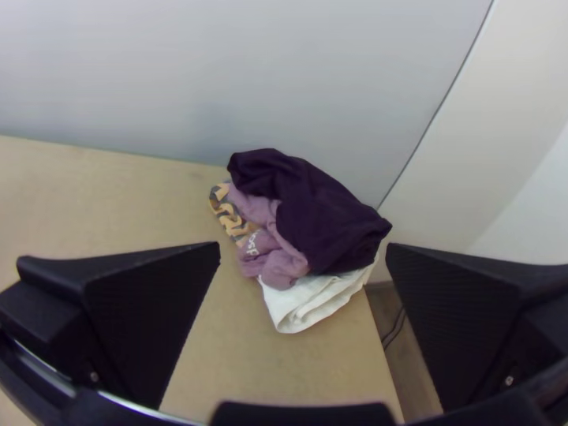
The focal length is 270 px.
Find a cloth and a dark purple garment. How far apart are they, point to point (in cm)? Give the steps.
Cloth: pixel (271, 259), depth ≈ 36.7 cm
Dark purple garment: pixel (334, 228), depth ≈ 34.5 cm
Offset across the image ≈ 9.8 cm
Depth offset = 36.7 - 34.5 = 2.2 cm
Total distance = sqrt(offset across the image^2 + depth offset^2) = sqrt(9.8^2 + 2.2^2) = 10.0 cm
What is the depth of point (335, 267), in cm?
34.2
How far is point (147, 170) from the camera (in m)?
0.501
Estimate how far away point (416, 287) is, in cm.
8.0
